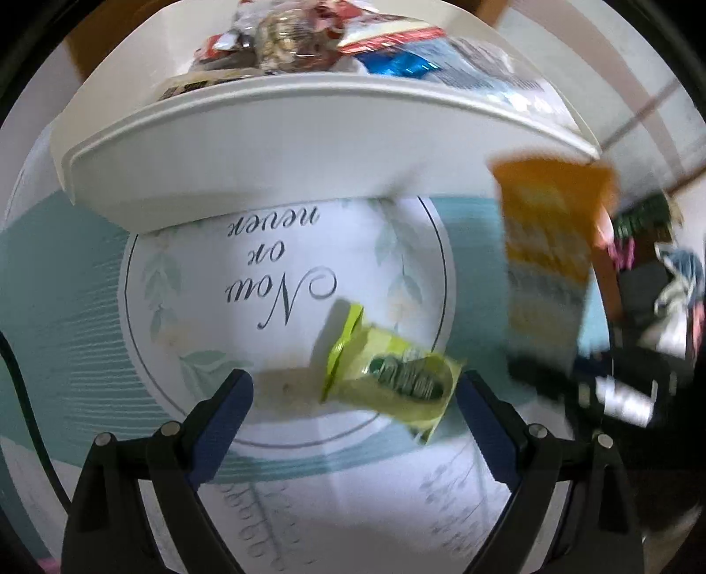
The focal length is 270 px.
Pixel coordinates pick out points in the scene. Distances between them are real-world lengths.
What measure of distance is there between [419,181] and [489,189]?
59 millimetres

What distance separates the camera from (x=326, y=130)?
0.105m

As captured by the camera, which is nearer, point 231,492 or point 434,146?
point 231,492

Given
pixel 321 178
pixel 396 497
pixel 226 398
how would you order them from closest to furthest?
pixel 226 398
pixel 396 497
pixel 321 178

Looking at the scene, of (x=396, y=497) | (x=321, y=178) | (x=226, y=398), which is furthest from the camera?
(x=321, y=178)

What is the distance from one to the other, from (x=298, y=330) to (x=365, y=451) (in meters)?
0.067

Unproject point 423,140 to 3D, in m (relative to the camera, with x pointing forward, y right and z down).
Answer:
(0.119, 0.037, -0.082)

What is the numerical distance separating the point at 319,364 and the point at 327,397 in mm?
16

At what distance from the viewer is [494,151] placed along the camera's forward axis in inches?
5.15

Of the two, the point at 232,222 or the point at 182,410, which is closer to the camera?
the point at 182,410

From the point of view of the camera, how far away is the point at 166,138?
0.078 m

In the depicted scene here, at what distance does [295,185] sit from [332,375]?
0.101 m

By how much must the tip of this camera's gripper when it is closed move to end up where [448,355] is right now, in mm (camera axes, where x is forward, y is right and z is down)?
(3, 51, -6)

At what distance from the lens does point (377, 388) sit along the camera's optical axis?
112 mm

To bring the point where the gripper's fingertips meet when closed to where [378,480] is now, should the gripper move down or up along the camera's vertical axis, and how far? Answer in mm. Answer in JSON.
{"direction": "down", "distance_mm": 56}

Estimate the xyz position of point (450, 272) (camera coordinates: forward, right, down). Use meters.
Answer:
(0.144, 0.055, -0.015)

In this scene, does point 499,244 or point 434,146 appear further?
point 499,244

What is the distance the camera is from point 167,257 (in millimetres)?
119

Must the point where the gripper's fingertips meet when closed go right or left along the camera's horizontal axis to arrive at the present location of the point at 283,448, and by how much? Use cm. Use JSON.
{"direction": "left", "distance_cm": 3.2}

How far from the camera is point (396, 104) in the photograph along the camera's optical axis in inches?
3.62

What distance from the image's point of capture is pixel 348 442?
11.6 centimetres

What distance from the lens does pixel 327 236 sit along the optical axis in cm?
13.6

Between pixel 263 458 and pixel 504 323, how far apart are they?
0.497ft

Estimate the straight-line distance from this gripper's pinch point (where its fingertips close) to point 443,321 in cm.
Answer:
5.4

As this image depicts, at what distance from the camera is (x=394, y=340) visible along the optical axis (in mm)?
117

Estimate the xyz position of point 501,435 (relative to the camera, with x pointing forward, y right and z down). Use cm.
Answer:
(6.6, 4.6, 4.1)

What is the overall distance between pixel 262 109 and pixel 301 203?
0.060 metres
